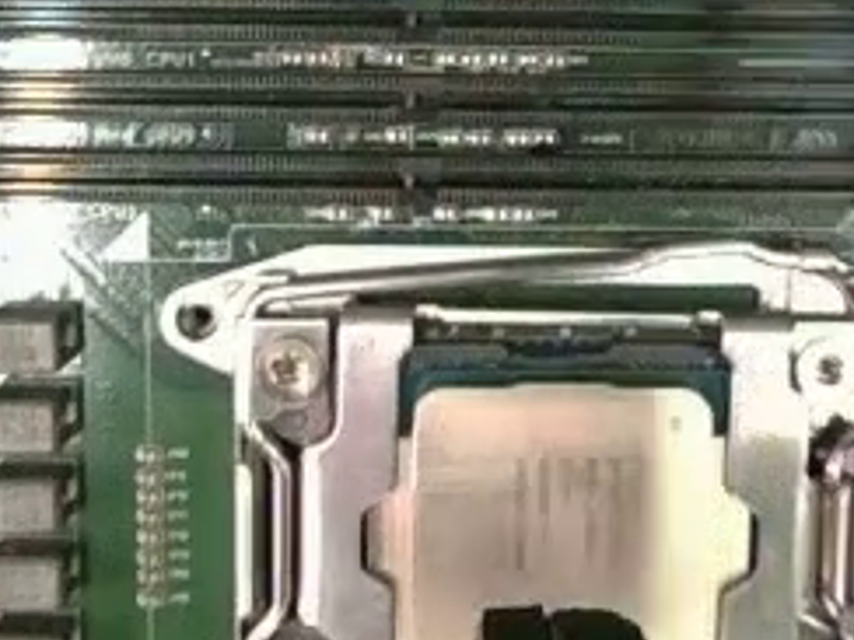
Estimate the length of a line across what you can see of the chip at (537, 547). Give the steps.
Actual span ≈ 4.8 cm
Edge pixels: (383, 547), (750, 547)
Apparent span = 750 − 383 = 367 px
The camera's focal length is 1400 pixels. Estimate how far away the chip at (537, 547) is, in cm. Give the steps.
Distance = focal length × actual span ÷ apparent span = 1400 × 4.8 ÷ 367 = 18.3 cm
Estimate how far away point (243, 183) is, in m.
0.18
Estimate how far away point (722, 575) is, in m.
0.18
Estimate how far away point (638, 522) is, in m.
0.18
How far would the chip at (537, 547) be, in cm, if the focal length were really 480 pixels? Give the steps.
Distance = focal length × actual span ÷ apparent span = 480 × 4.8 ÷ 367 = 6.3 cm
